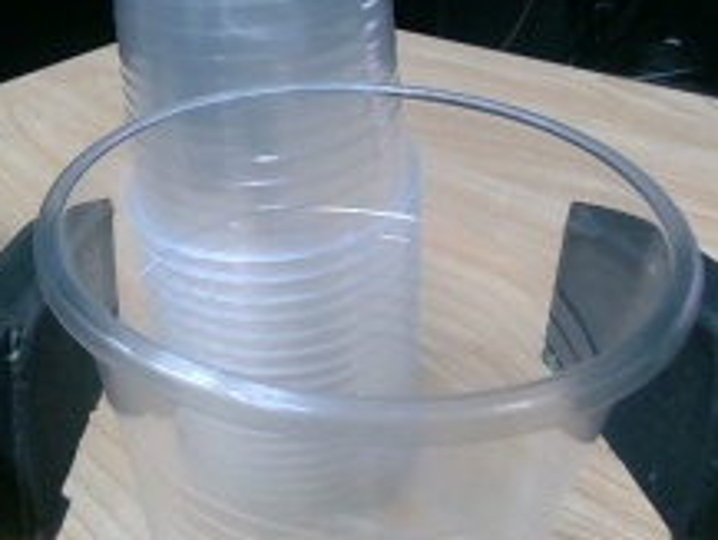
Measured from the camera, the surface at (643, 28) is 182 cm away.
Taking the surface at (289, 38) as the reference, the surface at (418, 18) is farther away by 128 cm.
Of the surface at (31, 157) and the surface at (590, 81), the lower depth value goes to the surface at (31, 157).
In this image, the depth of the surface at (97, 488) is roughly 20 cm.
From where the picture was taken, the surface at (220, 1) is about 12 cm away.
